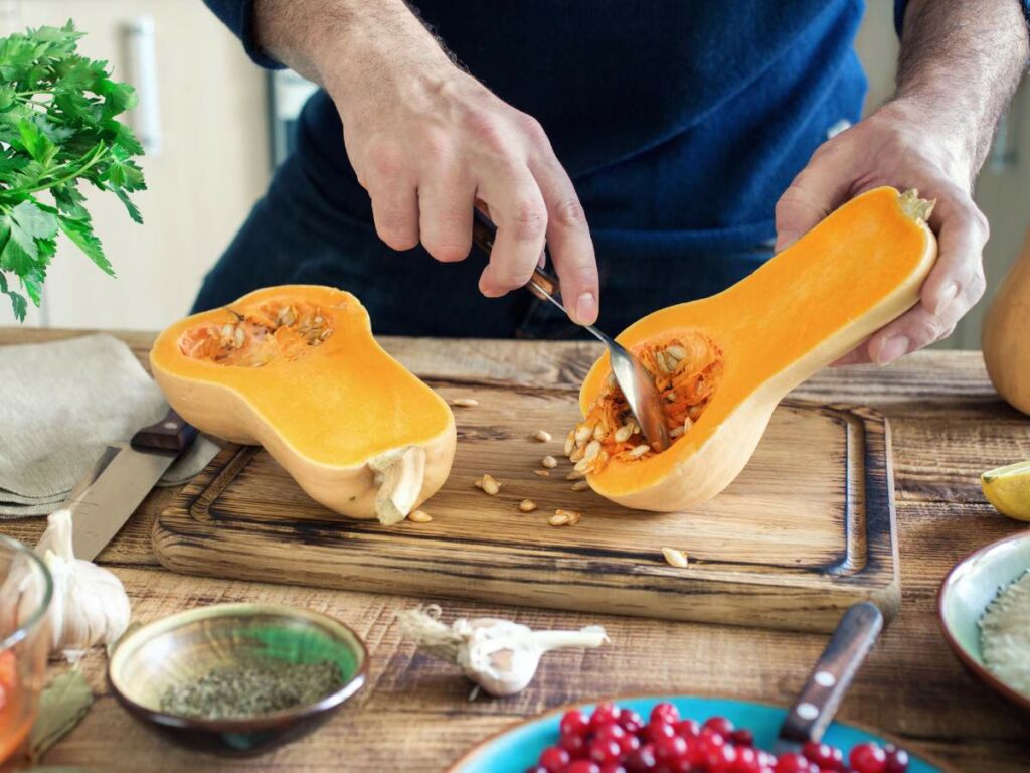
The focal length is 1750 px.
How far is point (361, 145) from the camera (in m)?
0.88
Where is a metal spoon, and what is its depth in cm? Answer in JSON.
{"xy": [618, 353], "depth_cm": 86.9}
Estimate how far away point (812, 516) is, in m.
0.83
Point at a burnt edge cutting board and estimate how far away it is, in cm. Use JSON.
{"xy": [596, 561], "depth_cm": 78.7}
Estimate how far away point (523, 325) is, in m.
1.16
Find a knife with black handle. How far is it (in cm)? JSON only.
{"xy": [124, 481], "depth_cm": 87.5}
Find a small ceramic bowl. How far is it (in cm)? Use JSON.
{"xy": [232, 647], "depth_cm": 69.7}
